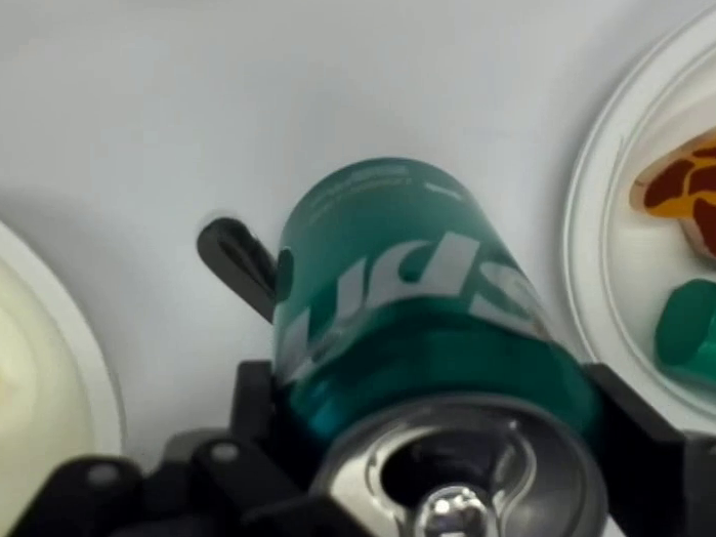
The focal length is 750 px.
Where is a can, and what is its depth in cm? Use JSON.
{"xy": [435, 394], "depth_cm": 12.3}
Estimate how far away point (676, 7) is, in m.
0.220
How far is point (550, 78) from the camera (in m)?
0.226
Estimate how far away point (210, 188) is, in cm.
23.7
